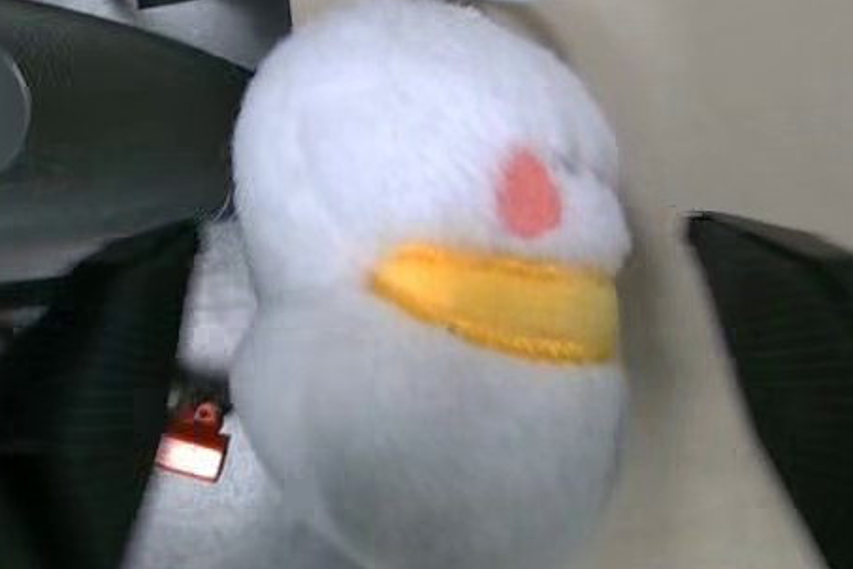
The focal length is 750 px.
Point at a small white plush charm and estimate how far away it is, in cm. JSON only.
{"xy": [432, 385], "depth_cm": 8.2}
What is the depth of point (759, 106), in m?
0.121
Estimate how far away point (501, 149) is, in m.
0.089
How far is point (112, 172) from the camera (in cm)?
26.7
